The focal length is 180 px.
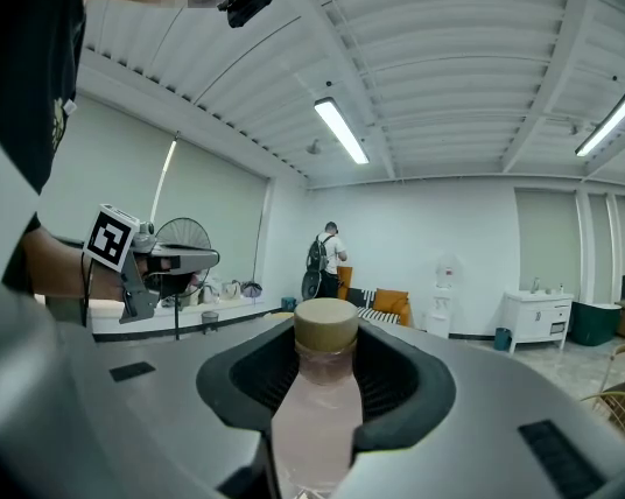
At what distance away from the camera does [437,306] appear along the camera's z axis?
7.099 ft

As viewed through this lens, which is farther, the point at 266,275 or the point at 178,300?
the point at 266,275

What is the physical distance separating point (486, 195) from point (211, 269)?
15.050 feet

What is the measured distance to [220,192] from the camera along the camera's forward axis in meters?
2.55

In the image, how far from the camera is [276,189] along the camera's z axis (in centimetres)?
318.5

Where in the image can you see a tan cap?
(325,327)

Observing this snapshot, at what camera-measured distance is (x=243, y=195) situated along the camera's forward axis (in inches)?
113.90

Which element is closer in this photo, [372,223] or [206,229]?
[206,229]

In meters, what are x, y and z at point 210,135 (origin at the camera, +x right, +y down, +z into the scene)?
(-1.426, -1.508, 1.969)

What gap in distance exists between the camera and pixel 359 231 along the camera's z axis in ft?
10.75

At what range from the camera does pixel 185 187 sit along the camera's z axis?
210.7 centimetres

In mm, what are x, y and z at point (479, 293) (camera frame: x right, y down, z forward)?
(2565, 747, 2053)

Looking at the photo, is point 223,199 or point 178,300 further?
point 223,199

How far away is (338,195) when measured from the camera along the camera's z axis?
11.792 feet

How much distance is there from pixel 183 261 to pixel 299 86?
6.789ft

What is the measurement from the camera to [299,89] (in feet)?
4.73

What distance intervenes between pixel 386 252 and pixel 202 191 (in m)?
3.13

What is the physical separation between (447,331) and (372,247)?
183.6 cm
